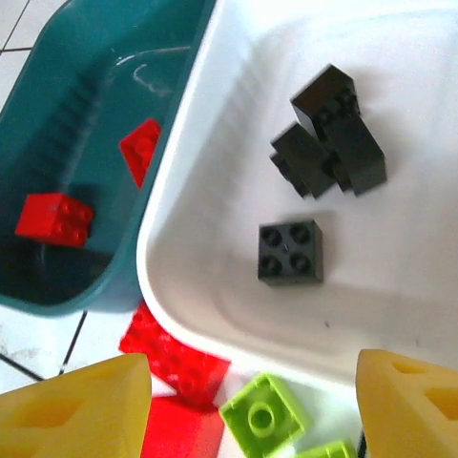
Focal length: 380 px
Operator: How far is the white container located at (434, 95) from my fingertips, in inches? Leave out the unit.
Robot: 7.8
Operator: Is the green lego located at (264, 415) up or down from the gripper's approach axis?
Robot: down
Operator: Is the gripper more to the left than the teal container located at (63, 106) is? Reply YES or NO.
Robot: NO.
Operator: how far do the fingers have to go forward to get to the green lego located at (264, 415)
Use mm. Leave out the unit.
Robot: 55
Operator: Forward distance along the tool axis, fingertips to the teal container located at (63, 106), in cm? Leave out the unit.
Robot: 26.1
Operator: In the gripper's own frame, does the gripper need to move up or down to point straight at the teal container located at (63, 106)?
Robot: up
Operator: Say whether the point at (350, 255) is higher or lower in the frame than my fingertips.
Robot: Higher.
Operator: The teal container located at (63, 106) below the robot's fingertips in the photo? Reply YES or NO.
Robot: NO.
